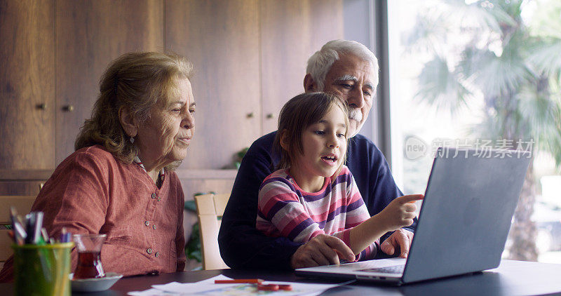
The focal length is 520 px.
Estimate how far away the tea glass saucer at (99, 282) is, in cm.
82.7
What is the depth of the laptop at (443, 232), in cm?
86.9
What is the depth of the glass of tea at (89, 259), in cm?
84.4
